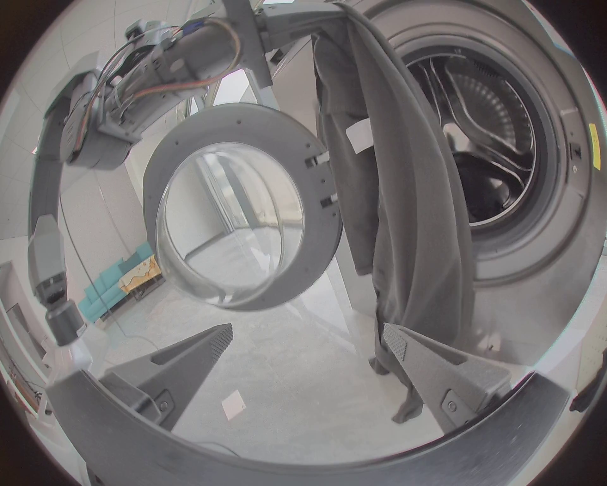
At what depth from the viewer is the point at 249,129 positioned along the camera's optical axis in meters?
0.235

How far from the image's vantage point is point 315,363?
429mm

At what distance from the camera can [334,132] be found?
0.434ft

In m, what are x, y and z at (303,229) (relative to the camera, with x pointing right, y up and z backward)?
(-0.001, 0.026, -0.309)

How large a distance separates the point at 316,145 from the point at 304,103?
0.345 ft

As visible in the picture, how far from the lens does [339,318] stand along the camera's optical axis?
1.792ft

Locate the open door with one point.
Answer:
[239, 203]

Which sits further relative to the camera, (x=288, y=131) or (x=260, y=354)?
(x=260, y=354)

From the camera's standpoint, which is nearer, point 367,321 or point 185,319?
point 367,321

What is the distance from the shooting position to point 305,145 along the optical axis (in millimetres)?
252

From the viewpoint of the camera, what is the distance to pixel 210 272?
1.103ft

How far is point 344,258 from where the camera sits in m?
0.418

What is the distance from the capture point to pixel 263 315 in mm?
712

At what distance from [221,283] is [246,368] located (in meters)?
0.383

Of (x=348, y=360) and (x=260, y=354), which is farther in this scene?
(x=260, y=354)

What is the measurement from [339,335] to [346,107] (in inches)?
22.27

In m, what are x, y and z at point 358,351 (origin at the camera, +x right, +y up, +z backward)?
(0.157, -0.317, -0.414)

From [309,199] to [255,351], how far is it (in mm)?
585
